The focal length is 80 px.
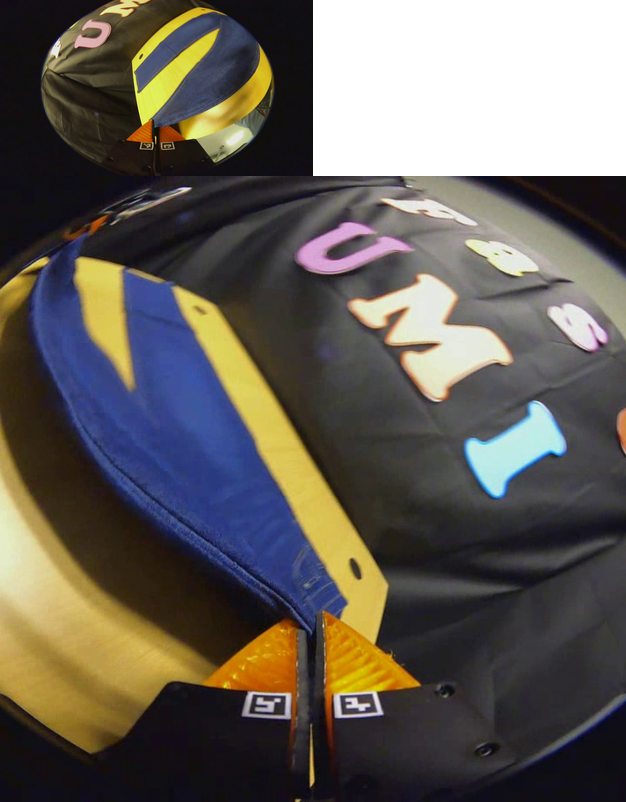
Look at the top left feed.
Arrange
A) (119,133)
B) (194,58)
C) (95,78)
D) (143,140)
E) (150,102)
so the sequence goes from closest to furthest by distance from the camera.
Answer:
(143,140) < (194,58) < (150,102) < (119,133) < (95,78)

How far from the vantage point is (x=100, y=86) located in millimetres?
768

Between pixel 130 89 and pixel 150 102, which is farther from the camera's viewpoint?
pixel 130 89

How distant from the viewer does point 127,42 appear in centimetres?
55.9

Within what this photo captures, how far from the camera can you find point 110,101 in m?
0.699

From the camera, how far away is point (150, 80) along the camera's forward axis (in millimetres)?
379

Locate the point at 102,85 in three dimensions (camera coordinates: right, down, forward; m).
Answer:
(-0.660, -0.049, 0.789)

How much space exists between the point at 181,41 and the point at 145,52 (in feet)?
1.068

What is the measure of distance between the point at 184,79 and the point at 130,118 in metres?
0.640

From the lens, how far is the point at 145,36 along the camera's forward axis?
1.857 ft

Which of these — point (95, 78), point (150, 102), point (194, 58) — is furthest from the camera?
point (95, 78)

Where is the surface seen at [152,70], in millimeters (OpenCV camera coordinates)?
(-21, -116, 394)

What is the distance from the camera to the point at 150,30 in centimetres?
50.8

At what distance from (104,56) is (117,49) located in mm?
152

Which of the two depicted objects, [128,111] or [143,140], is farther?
[128,111]

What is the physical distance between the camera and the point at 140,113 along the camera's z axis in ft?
1.203

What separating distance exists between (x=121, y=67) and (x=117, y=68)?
0.160 feet

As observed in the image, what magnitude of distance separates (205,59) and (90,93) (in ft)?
3.195

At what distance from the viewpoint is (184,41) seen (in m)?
0.272

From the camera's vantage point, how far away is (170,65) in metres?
0.307

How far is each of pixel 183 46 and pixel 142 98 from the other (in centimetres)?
35.0

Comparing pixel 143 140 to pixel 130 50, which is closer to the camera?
pixel 143 140

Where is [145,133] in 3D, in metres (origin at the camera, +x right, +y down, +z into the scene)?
(-0.015, 0.070, 0.092)
